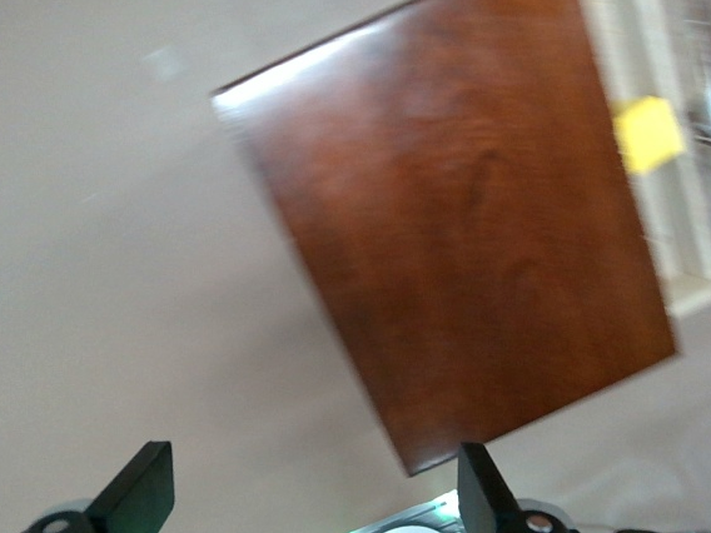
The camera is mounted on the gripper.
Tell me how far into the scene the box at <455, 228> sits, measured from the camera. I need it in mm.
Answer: 362 millimeters.
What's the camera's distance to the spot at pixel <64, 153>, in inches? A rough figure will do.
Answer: 20 inches.
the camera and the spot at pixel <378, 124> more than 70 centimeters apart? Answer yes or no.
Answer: No.
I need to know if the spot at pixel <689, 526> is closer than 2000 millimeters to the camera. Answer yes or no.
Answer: Yes.
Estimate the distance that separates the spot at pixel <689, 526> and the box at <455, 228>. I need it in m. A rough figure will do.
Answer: 0.71 meters.
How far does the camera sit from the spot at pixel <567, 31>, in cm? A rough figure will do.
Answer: 34 centimeters.
